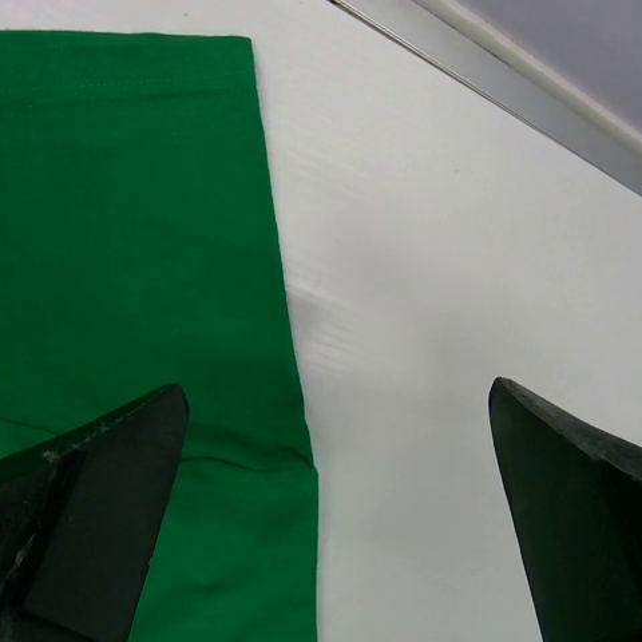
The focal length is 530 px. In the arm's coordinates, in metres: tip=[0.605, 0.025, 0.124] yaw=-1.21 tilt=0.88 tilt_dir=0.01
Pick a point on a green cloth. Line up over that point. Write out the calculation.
Green cloth: at (104, 264)
Going straight down, the gripper lands at: (268, 359)
Error right in the picture ≈ -0.063 m
Error up in the picture ≈ 0.041 m
Picture right, in the arm's axes = (cos(yaw), sin(yaw)) = (cos(-1.21), sin(-1.21)) = (0.353, -0.936)
Picture up, in the arm's axes = (-sin(yaw), cos(yaw)) = (0.936, 0.353)
Move = error right × picture right + error up × picture up = -0.063 × (0.353, -0.936) + 0.041 × (0.936, 0.353) = (0.016, 0.073) m
Goal = tip + move = (0.605, 0.025) + (0.016, 0.073) = (0.621, 0.098) m
Distance to move = √(0.016² + 0.073²) = 0.075 m
Already lined up (within 0.02 m)? 0.075 ≥ 0.02, so no
